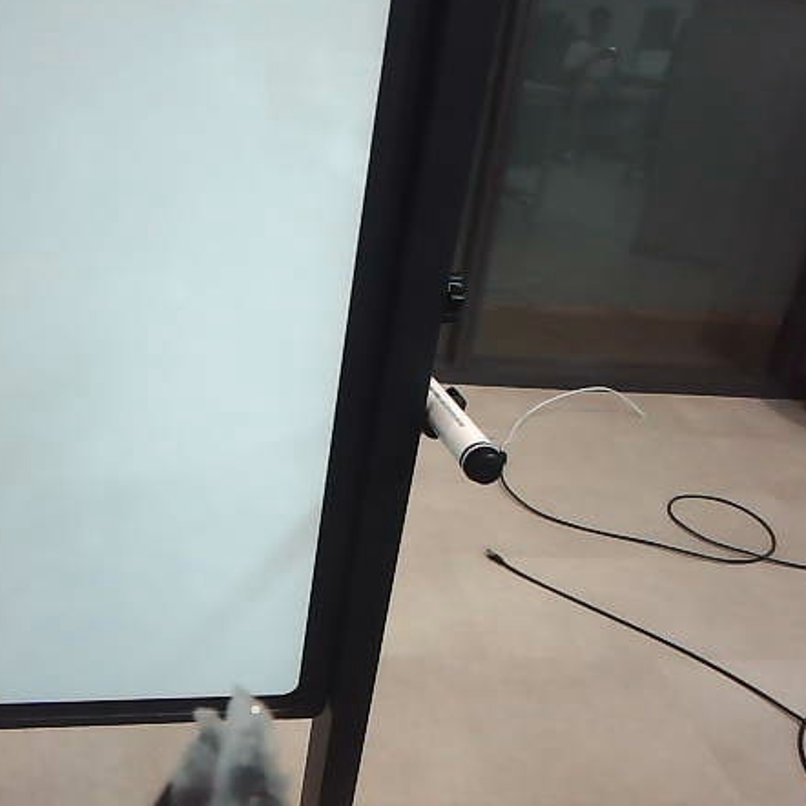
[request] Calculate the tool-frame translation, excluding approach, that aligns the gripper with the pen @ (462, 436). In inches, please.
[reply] You'd move 2.6 in right and 3.5 in down.
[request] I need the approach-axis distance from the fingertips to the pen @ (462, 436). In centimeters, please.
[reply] About 21.0 cm.
